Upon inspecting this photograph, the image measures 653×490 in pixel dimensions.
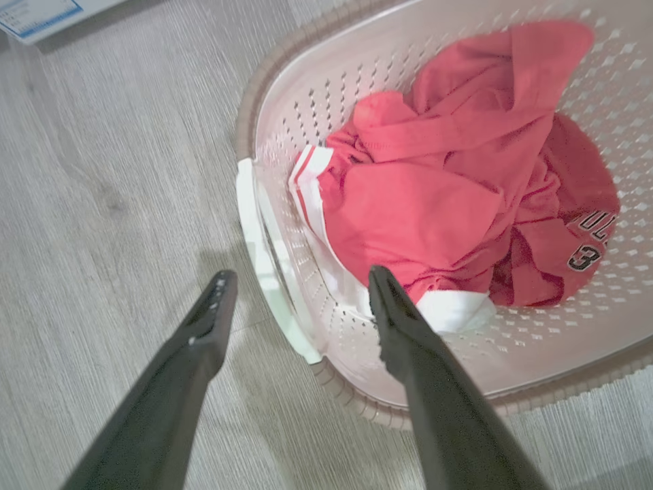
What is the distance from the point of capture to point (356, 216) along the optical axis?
0.271 metres

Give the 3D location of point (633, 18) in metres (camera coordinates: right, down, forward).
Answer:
(0.199, -0.146, 0.205)

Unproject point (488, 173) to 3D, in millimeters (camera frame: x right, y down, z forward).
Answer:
(129, -57, 268)

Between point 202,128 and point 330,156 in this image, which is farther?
point 202,128

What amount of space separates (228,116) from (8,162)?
0.265 m

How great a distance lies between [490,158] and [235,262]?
257 millimetres

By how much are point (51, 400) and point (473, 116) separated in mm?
509

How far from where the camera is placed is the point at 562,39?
22.4 cm

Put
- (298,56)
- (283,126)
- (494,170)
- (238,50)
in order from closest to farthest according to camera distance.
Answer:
(298,56), (283,126), (494,170), (238,50)

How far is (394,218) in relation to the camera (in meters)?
0.271

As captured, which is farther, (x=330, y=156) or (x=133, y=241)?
(x=133, y=241)

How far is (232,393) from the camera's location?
0.351 metres

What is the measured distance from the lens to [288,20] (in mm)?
347

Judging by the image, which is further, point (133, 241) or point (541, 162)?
point (133, 241)

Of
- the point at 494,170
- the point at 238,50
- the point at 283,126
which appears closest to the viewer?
the point at 283,126

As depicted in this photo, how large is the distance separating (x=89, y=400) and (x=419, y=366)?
0.421 metres

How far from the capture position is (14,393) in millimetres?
352

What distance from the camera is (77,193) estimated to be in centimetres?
35.3

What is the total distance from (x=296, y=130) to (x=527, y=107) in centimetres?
17.3

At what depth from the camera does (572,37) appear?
0.223 m

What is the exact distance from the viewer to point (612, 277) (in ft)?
0.808

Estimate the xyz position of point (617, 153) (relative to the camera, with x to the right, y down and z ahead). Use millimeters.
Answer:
(228, -72, 259)

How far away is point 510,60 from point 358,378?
0.836 feet
